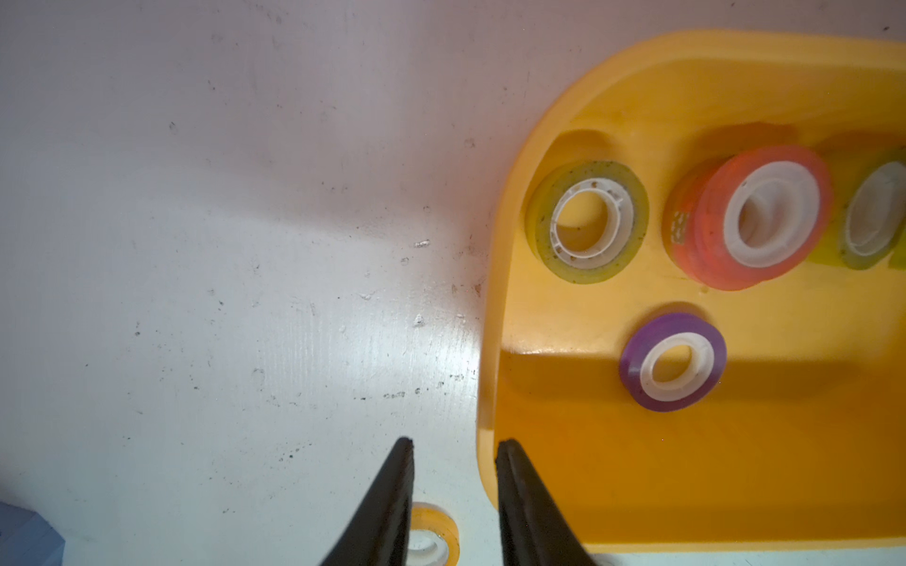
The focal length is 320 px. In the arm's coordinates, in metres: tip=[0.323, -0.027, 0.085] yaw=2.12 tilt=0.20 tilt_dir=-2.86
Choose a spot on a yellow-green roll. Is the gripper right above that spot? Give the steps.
Yellow-green roll: at (583, 260)
Going straight down, the gripper lands at: (445, 340)
Offset right in the image ≈ 0.064 m
Offset up in the image ≈ 0.043 m
Image right, in the arm's axes = (cos(yaw), sin(yaw)) = (cos(2.12), sin(2.12)) = (-0.522, 0.853)
Image up, in the arm's axes = (-sin(yaw), cos(yaw)) = (-0.853, -0.522)
Move = offset right * image right + offset up * image up = 0.064 * (-0.522, 0.853) + 0.043 * (-0.853, -0.522) = (-0.070, 0.032) m
Goal = tip + move = (0.323, -0.027) + (-0.070, 0.032) = (0.253, 0.005) m
Distance to move = sqrt((-0.070)^2 + 0.032^2) = 0.077 m
Lined up (within 0.02 m)? 0.077 >= 0.02, so no
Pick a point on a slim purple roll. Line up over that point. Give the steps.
Slim purple roll: at (677, 323)
Going straight down, the gripper lands at: (445, 340)
Offset right in the image ≈ 0.120 m
Offset up in the image ≈ 0.010 m
Image right, in the arm's axes = (cos(yaw), sin(yaw)) = (cos(2.12), sin(2.12)) = (-0.522, 0.853)
Image up, in the arm's axes = (-sin(yaw), cos(yaw)) = (-0.853, -0.522)
Move = offset right * image right + offset up * image up = 0.120 * (-0.522, 0.853) + 0.010 * (-0.853, -0.522) = (-0.071, 0.097) m
Goal = tip + move = (0.323, -0.027) + (-0.071, 0.097) = (0.252, 0.070) m
Distance to move = sqrt((-0.071)^2 + 0.097^2) = 0.120 m
Already lined up (within 0.02 m)? 0.120 >= 0.02, so no
